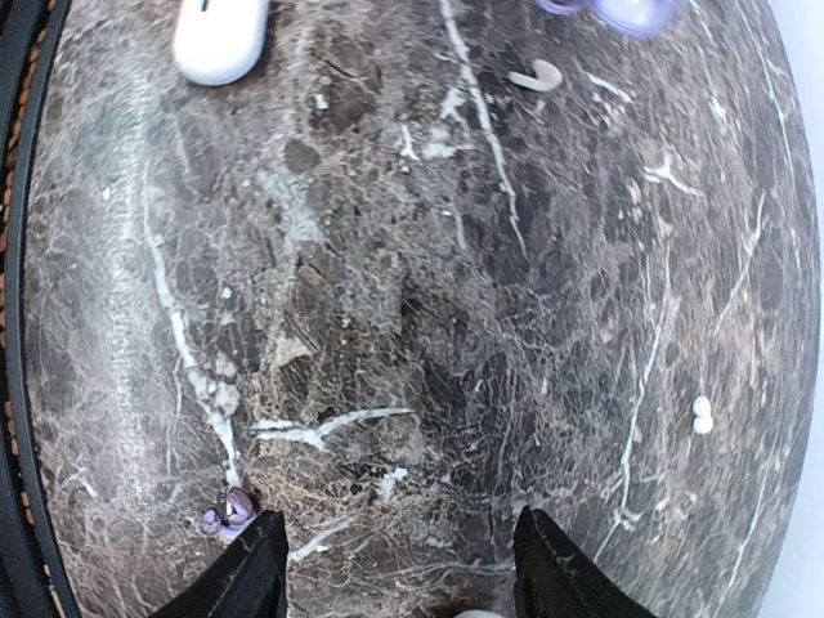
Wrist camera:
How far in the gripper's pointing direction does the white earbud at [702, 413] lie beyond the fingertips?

143 mm

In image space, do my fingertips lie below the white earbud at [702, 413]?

yes

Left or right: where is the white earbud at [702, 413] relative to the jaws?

right

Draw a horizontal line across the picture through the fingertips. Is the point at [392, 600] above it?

no

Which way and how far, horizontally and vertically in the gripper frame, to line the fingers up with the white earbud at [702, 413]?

right: 217 mm and down: 93 mm

